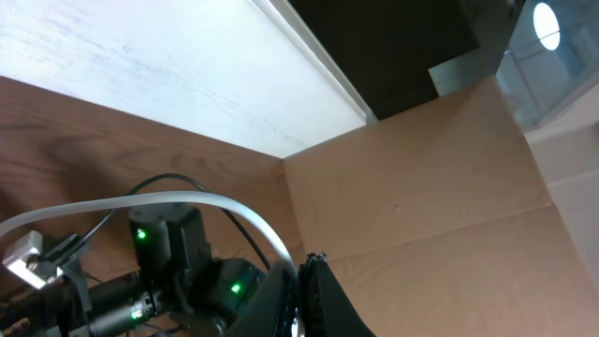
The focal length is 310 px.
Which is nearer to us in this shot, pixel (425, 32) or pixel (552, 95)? Pixel (425, 32).
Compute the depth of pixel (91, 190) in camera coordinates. ~0.492 meters.
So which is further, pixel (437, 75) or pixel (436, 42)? Pixel (437, 75).
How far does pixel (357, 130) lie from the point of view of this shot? ~1.061 meters.
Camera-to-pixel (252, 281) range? ~0.337 meters.
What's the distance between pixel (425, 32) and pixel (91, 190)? ~0.778 meters.
